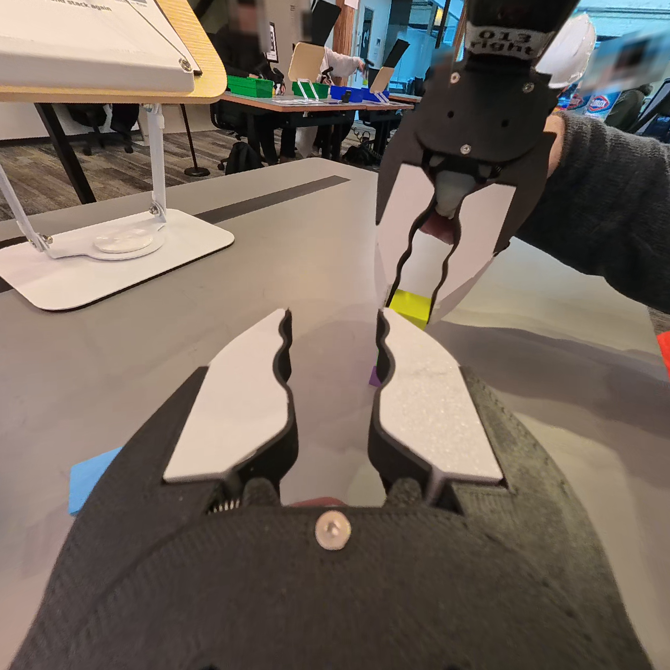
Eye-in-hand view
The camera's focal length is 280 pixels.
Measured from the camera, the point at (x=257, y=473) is 6.7 centimetres away.
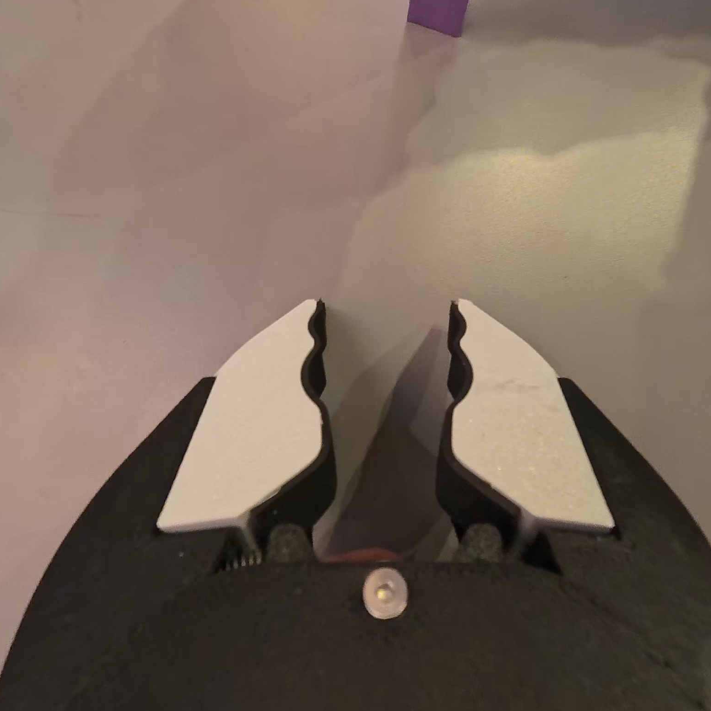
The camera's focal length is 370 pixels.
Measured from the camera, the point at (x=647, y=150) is 15.9 centimetres away.
